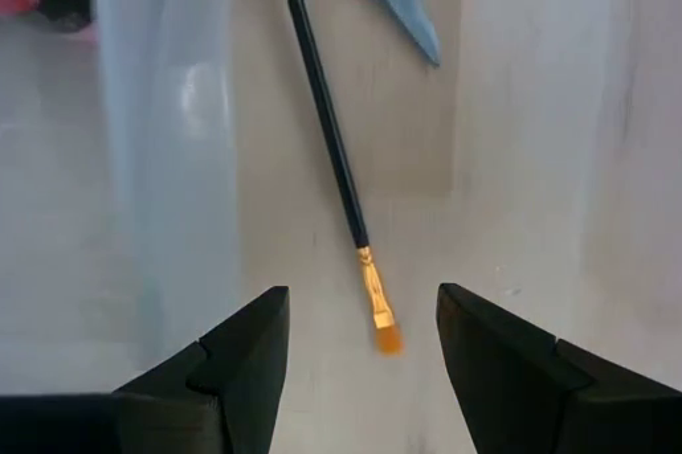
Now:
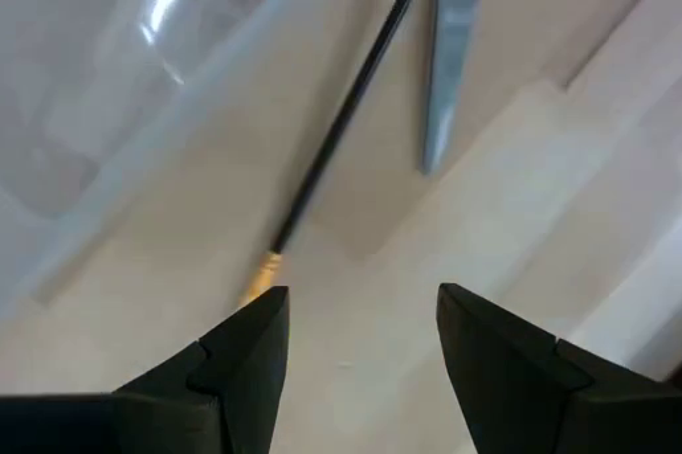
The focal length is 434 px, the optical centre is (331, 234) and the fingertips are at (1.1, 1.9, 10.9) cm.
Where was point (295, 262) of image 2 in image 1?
[386, 240]
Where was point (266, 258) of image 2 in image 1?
[359, 255]
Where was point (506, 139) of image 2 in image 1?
out of view
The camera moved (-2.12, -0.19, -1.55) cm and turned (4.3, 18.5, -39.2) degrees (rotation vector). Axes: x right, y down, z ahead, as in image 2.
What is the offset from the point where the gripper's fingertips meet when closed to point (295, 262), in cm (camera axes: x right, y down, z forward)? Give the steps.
Match in image 1: (386, 240)
Lens distortion: small
Corrected for the turn = (386, 240) rotated by (-4.3, -18.5, 39.2) degrees = (228, 258)
Parallax in x = 228 - 295 = -67 px
Pixels from centre = 228 - 331 = -103 px
Depth = (focal length * move right - pixels from centre * move ahead) / parallax = (434 * (-2.12) - (-103) * (-1.55)) / (-67) = (-920.08 - 159.65) / (-67) = -1079.73 / (-67) = 16.1 cm
Right of the camera = (x - centre x) * depth / focal length = (295 - 331) * 16.1 / 434 = -1.3 cm
Down from the camera = (y - centre y) * depth / focal length = (262 - 234) * 16.1 / 434 = 1.0 cm
From the fingertips = (right, down, depth) - fingertips = (-1.3, 1.0, 16.1) - (1.1, 1.9, 10.9) = (-2.4, -0.9, 5.2) cm
Between the fingers? no
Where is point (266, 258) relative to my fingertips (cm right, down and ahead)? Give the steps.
Match in image 1: (359, 255)
Lens distortion: small
Corrected for the turn = (359, 255) rotated by (-4.3, -18.5, 39.2) degrees = (195, 253)
Parallax in x = 195 - 266 = -71 px
Pixels from centre = 195 - 331 = -136 px
Depth = (focal length * move right - pixels from centre * move ahead) / parallax = (434 * (-2.12) - (-136) * (-1.55)) / (-71) = (-920.08 - 210.8) / (-71) = -1130.88 / (-71) = 15.9 cm
Right of the camera = (x - centre x) * depth / focal length = (266 - 331) * 15.9 / 434 = -2.4 cm
Down from the camera = (y - centre y) * depth / focal length = (258 - 234) * 15.9 / 434 = 0.9 cm
From the fingertips = (right, down, depth) - fingertips = (-2.4, 0.9, 15.9) - (1.1, 1.9, 10.9) = (-3.5, -1.0, 5.0) cm
Between the fingers? no
